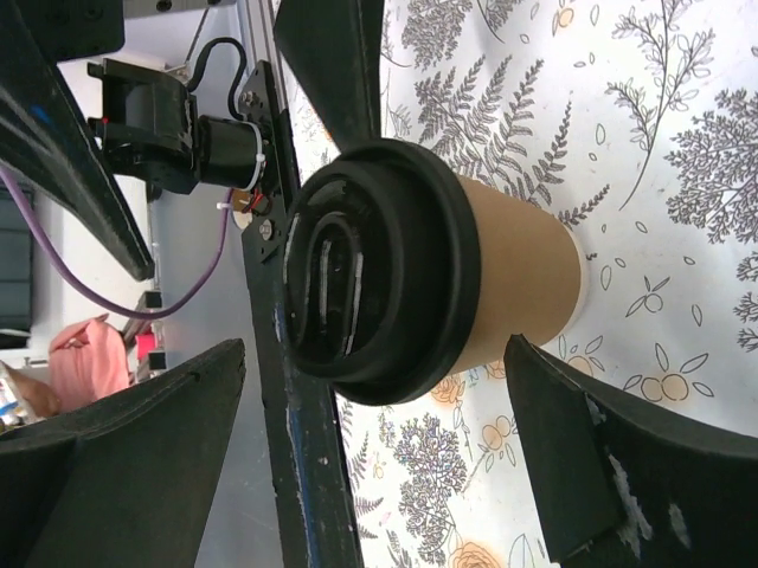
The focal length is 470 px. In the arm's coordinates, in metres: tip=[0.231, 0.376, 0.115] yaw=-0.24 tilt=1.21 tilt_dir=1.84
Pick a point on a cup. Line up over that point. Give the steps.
Cup: at (417, 266)
Where the gripper would land: (375, 348)
Offset right in the picture ≈ 0.027 m
Offset up in the picture ≈ 0.023 m
Picture right, in the arm's axes = (cos(yaw), sin(yaw)) = (cos(-0.24), sin(-0.24)) = (0.971, -0.238)
Picture up, in the arm's axes = (-sin(yaw), cos(yaw)) = (0.238, 0.971)
Move = offset right * picture right + offset up * picture up = 0.027 * (0.971, -0.238) + 0.023 * (0.238, 0.971) = (0.032, 0.016) m
Target = tip + move = (0.231, 0.376) + (0.032, 0.016) = (0.263, 0.392) m
Length of the move = sqrt(0.032^2 + 0.016^2) = 0.036 m
Lined up before moving (within 0.02 m)? 0.036 >= 0.02, so no
